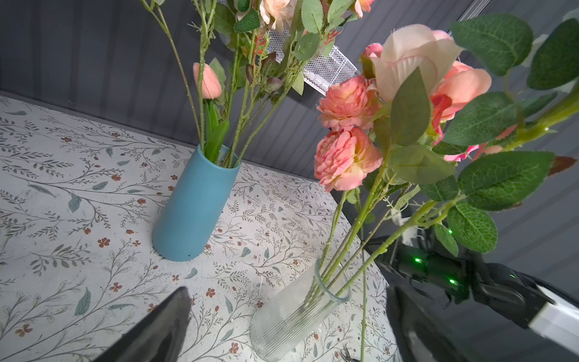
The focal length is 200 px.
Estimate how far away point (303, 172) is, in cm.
100.2
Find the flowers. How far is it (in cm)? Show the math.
Position in the image: (344, 157)
Opposite edges: (320, 180), (369, 138)
Size in pixels = sqrt((369 - 320)^2 + (180 - 138)^2) = 65 px
Actual size ≈ 6.8 cm
Depth = focal length * actual size / size in pixels = 200 * 6.8 / 65 = 20.9 cm
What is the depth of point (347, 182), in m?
0.219
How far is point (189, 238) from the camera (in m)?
0.356
